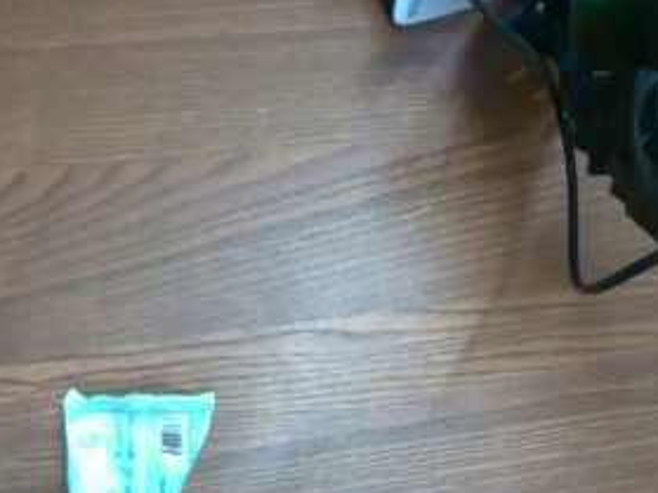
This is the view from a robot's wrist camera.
Q: The spot at pixel [378, 109] or the spot at pixel [656, 1]: which one is nearer the camera?
A: spot at pixel [656, 1]
Q: How far is the spot at pixel [199, 71] from where the picture was taken in centimetres? Just the number.
A: 54.0
Q: Let me know the depth of the spot at pixel [446, 43]. Report lengths in centimetres. Just the number.
A: 56.9
Q: camera to the spot at pixel [241, 74] distance pls
Report lengths in centimetres. Just the number.
A: 54.3
Q: Can you measure the spot at pixel [656, 1] to the spot at pixel [241, 74] in centimetres? Just the number.
A: 30.6
Q: What's the depth to the spot at pixel [307, 194] in centimetres? Just the number.
A: 52.7
Q: So how far away from us is the spot at pixel [204, 260] in this picture in centimetres? Just the number.
A: 50.8
